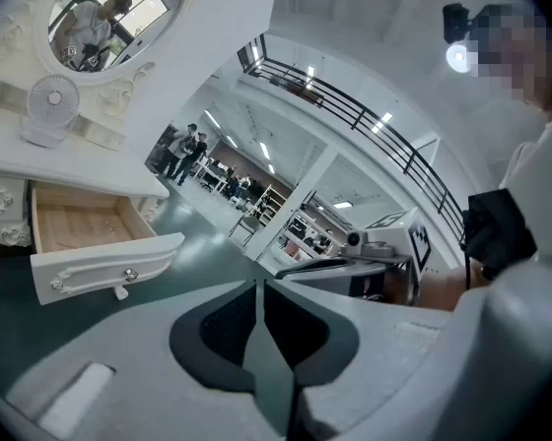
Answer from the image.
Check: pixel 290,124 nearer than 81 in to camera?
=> Nope.
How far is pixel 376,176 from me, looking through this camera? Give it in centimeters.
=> Approx. 235.6 cm.
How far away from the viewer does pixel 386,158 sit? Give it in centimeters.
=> Approx. 230.1 cm.
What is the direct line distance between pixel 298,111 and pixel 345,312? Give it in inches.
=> Approx. 122.5 in.
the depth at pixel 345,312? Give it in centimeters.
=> Approx. 6.7 cm.
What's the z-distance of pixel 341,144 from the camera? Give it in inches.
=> Approx. 92.7 in.
